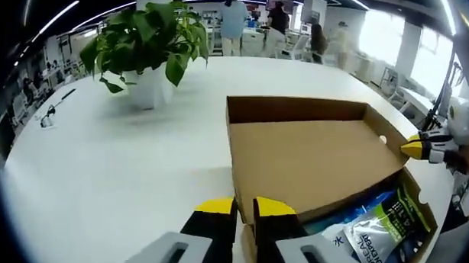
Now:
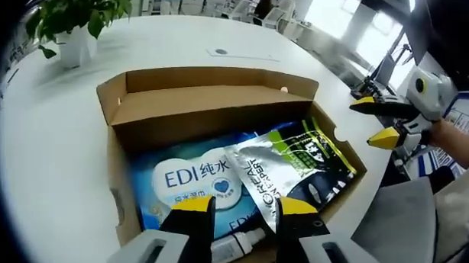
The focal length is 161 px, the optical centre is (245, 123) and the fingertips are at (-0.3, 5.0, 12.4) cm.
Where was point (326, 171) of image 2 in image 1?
[411, 234]
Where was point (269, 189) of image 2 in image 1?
[374, 258]
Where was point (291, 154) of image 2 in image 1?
[389, 224]
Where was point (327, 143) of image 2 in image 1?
[412, 207]
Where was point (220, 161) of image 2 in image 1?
[336, 238]
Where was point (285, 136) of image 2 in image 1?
[385, 207]
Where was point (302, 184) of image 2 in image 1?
[395, 250]
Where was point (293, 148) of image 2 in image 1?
[391, 217]
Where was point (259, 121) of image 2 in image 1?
[367, 195]
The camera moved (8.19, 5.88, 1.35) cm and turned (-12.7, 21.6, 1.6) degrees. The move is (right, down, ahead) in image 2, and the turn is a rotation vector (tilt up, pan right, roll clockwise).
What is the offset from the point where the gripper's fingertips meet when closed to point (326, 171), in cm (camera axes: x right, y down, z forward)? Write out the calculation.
Same point in image 1: (411, 234)
Lens distortion: too large to triangulate
Depth by eye ≈ 18.3 cm
Right of the camera ≈ 10.4 cm
Down from the camera ≈ 6.2 cm
From the fingertips = (right, down, depth) − fingertips = (10.4, 6.2, 18.3) − (-0.3, 5.0, 12.4) = (10.7, 1.2, 5.9) cm
Would the fingertips close on that exact spot? no
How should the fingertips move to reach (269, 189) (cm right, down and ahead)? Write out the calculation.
Same point in image 1: (374, 258)
Lens distortion: too large to triangulate
Depth by eye ≈ 15.3 cm
Right of the camera ≈ 2.4 cm
Down from the camera ≈ 6.8 cm
From the fingertips = (right, down, depth) − fingertips = (2.4, 6.8, 15.3) − (-0.3, 5.0, 12.4) = (2.7, 1.8, 2.9) cm
Would the fingertips close on that exact spot? no
